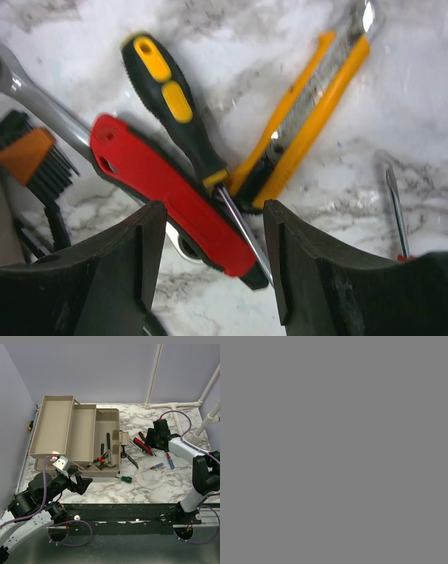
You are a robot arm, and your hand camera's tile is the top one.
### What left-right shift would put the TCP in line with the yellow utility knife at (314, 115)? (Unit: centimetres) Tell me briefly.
About 5.8 cm to the right.

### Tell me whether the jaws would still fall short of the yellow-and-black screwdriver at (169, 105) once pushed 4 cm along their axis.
yes

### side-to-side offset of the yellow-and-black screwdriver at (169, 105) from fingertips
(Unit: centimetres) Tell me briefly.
It's 2.7 cm to the left.

